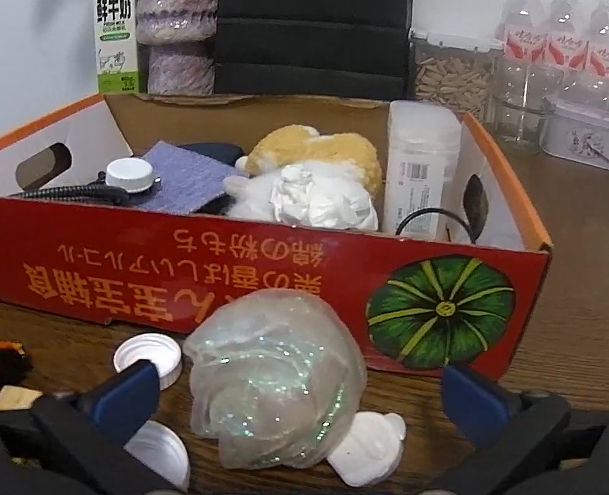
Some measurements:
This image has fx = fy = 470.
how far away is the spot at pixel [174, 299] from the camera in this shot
Maybe 20.3 centimeters.
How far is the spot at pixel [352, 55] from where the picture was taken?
The depth is 56.1 centimeters.
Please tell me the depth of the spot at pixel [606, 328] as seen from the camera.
23.6 centimeters, roughly.
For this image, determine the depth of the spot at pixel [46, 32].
78.3 centimeters from the camera.
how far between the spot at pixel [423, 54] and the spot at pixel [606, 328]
Close to 42.1 centimeters.
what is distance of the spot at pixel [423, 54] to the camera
Around 54.0 centimeters.
